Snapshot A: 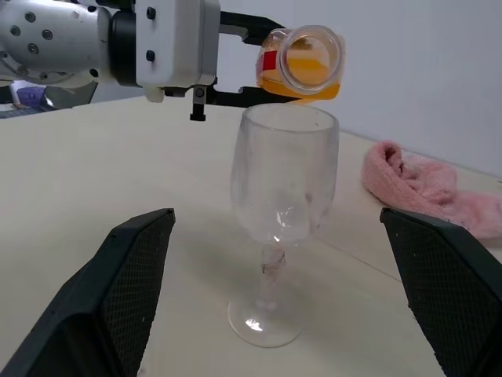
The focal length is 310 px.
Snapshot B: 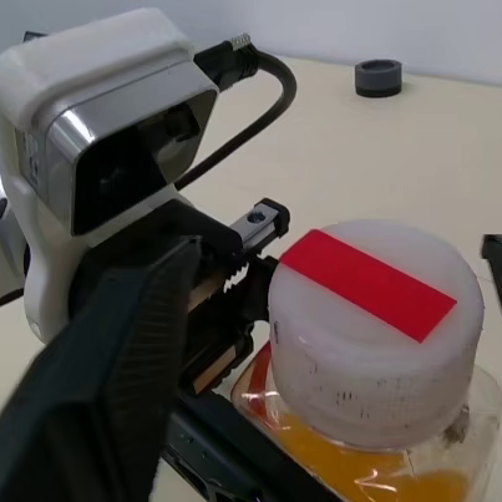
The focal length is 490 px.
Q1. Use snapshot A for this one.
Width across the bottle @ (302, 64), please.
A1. roughly 5.5 cm

